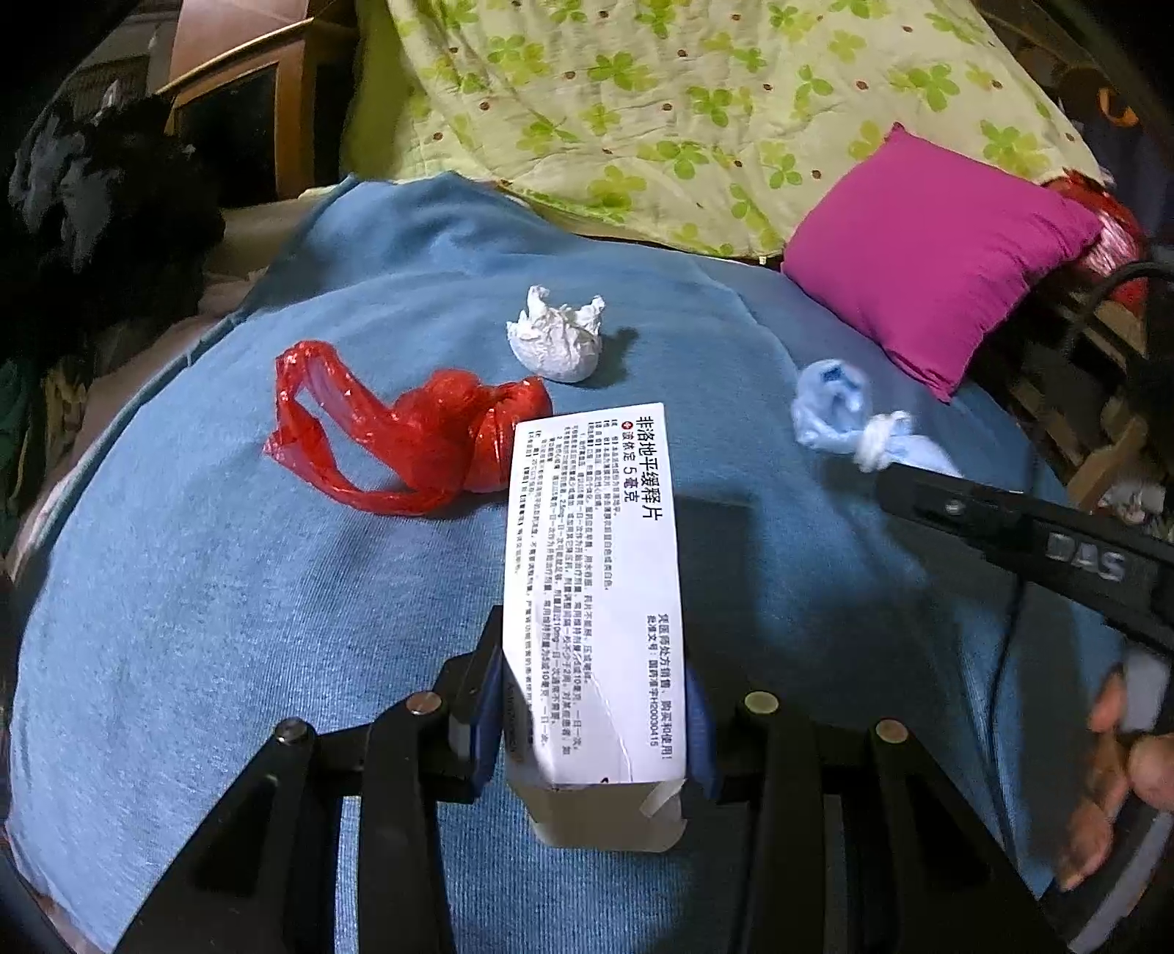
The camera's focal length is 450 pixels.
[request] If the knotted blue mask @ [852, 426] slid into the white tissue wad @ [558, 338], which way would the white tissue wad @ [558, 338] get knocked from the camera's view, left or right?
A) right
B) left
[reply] B
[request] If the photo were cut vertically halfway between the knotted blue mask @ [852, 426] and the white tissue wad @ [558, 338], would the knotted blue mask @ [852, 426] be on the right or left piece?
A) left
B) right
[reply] B
